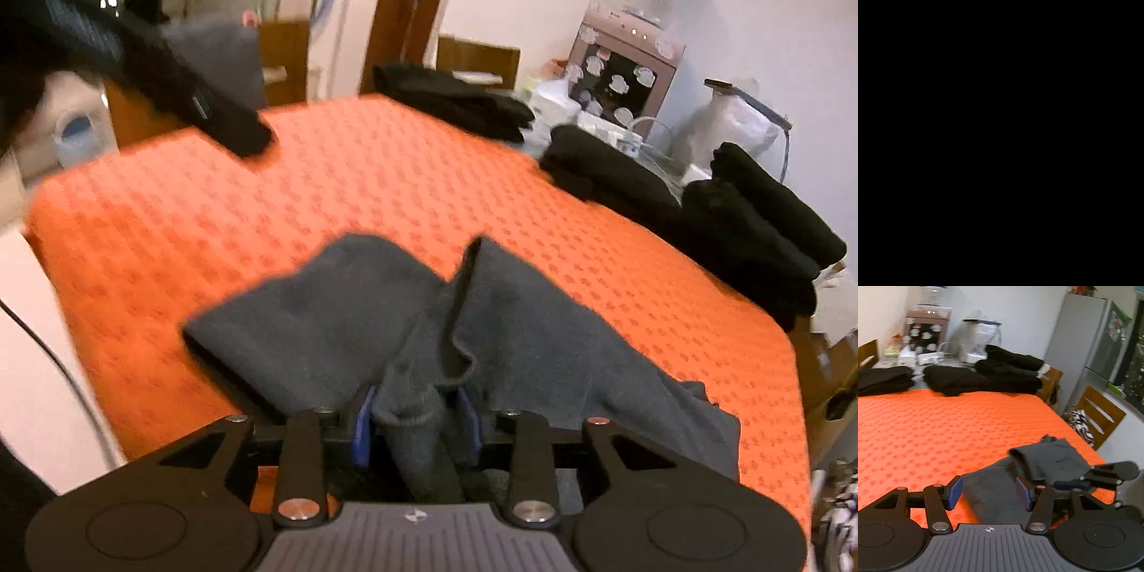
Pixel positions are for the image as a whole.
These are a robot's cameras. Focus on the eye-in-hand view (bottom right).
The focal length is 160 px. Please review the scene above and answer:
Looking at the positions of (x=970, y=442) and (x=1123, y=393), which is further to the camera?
(x=1123, y=393)

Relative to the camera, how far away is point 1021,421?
1.782ft

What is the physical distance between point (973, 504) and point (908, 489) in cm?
11.2

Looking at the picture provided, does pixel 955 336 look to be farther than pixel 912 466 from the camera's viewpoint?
Yes

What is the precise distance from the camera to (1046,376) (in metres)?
1.323

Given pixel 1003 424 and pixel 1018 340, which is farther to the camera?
pixel 1018 340

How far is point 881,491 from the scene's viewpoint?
20.3cm

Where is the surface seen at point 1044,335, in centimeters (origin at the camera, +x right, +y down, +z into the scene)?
(45.5, -96.1, 145.2)

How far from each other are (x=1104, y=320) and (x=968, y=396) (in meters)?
1.370

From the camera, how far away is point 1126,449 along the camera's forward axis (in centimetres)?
139.4

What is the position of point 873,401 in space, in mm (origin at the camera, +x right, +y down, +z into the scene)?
(-388, -92, 392)

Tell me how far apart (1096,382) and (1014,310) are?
1.023 meters

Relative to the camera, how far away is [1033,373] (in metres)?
0.725

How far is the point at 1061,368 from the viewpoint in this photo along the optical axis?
146.1 centimetres

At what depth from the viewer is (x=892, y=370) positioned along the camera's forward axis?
48.3 centimetres

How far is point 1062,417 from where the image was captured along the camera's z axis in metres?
1.163

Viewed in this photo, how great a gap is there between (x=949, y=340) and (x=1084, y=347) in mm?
1142

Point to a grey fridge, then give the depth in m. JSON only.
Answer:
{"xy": [1087, 352], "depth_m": 1.203}
